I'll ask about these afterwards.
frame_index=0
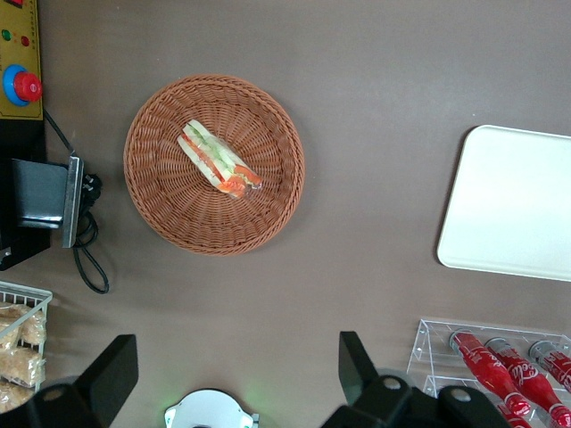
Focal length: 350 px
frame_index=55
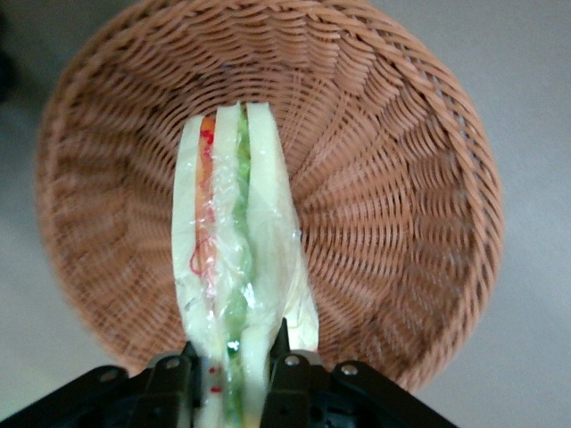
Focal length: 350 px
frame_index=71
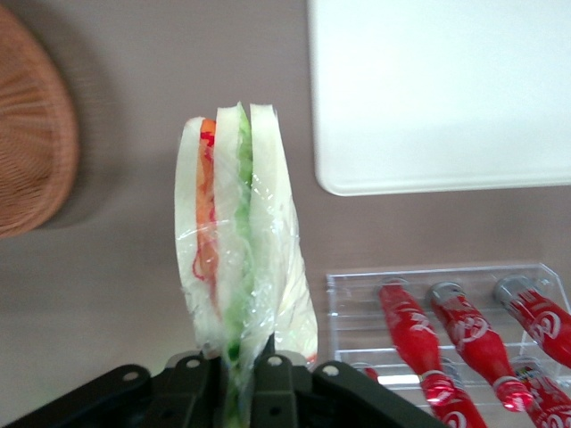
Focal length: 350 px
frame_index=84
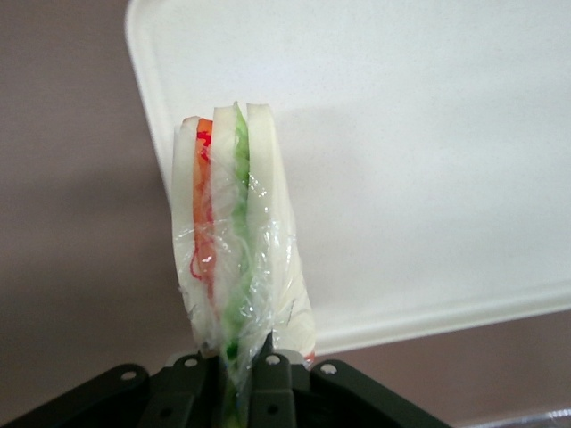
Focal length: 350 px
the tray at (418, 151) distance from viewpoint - 23.9 centimeters
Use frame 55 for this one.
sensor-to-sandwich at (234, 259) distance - 12.9 centimeters
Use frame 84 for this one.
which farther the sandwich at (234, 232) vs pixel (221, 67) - pixel (221, 67)
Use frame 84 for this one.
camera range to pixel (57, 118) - 21.8 centimeters
